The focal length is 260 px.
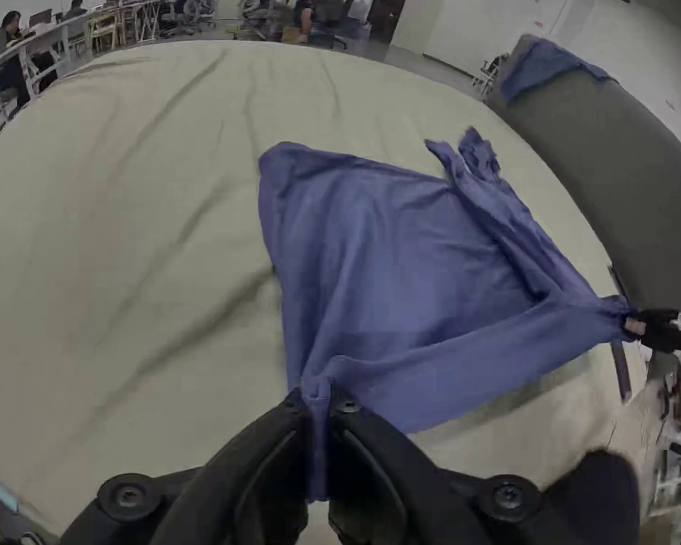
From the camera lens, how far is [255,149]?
0.34 meters

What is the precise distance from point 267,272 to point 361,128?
37.0 cm

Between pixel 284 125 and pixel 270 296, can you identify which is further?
pixel 284 125

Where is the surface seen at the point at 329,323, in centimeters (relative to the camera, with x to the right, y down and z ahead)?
(-0.8, 3.7, 18.8)

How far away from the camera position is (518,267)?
0.34 metres

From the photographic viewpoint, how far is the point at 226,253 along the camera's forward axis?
0.24 metres

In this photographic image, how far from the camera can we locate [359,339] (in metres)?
0.19

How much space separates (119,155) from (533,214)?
2.645ft

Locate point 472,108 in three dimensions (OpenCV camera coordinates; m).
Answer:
(0.584, -0.695, 0.906)

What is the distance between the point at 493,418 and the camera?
0.22m

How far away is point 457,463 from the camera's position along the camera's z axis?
191mm

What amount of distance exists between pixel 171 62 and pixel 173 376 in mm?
873

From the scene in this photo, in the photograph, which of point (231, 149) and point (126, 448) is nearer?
point (126, 448)

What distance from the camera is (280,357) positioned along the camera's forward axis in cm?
20.8

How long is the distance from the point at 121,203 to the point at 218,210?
0.432 ft

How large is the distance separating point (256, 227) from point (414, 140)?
15.78 inches

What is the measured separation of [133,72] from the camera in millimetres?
442

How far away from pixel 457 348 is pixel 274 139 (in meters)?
0.38

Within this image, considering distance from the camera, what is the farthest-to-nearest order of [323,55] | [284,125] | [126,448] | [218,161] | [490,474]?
[323,55]
[284,125]
[218,161]
[490,474]
[126,448]

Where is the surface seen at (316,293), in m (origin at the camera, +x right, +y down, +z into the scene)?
(-0.018, 0.016, 0.202)

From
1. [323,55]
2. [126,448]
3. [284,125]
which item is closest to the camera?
[126,448]

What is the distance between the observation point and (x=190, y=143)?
32.0cm
